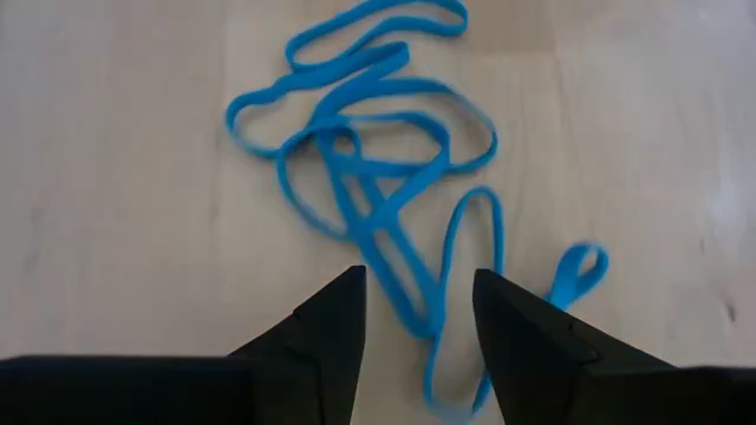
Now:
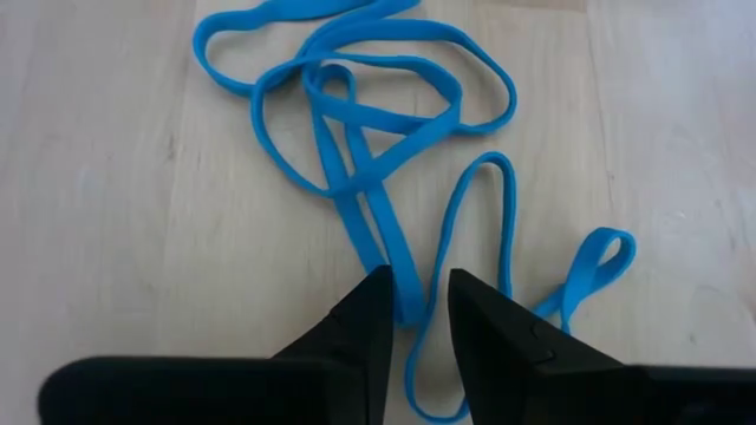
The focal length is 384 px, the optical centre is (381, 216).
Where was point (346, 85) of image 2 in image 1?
[352, 142]
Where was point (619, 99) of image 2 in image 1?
[590, 128]
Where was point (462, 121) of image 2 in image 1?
[452, 161]
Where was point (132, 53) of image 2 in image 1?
[178, 132]
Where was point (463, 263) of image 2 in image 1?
[464, 282]
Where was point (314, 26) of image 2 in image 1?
[322, 92]
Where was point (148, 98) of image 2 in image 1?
[194, 167]
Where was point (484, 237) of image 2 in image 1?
[479, 260]
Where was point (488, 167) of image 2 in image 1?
[478, 198]
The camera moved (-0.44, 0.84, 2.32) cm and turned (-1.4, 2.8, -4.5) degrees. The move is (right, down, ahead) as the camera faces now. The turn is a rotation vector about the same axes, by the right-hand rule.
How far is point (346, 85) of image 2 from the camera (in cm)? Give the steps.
In image 1: (352, 142)
Lens distortion: small
Corrected for the turn = (352, 142) rotated by (1.4, -2.8, 4.5) degrees = (339, 129)
Shift in y = 129 - 85 = 44 px
Pixels from centre = 129 - 216 = -87 px
Depth = (focal length · move down - pixels from centre · move ahead) / shift = (384 · 0.84 - (-87) · 2.32) / 44 = (322.56 - (-201.84)) / 44 = 524.4 / 44 = 11.9 cm
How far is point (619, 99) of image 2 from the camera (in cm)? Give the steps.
In image 1: (590, 128)
Lens distortion: small
Corrected for the turn = (590, 128) rotated by (1.4, -2.8, 4.5) degrees = (574, 136)
Shift in x = 574 - 619 = -45 px
Pixels from centre = 574 - 381 = 193 px
Depth = (focal length · move right - pixels from centre · move ahead) / shift = (384 · (-0.44) - 193 · 2.32) / (-45) = (-168.96 - 447.76) / (-45) = -616.72 / (-45) = 13.7 cm
